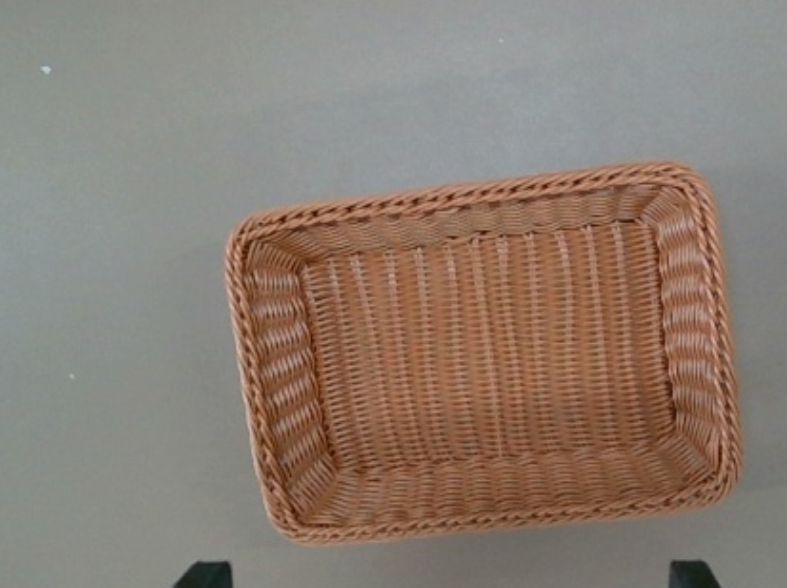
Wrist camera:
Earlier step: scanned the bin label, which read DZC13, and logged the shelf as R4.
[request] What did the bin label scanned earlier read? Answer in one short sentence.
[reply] The bin label read DZC13.
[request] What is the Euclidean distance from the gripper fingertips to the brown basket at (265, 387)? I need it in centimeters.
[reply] 39.9 cm
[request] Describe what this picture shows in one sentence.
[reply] An empty, rectangular brown woven basket sits on a plain grey surface, with two dark gripper tips just visible at the bottom edge.
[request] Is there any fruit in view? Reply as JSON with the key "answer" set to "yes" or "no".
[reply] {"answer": "no"}
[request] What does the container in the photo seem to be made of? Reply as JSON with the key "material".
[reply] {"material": "woven wicker or wicker-like strands"}
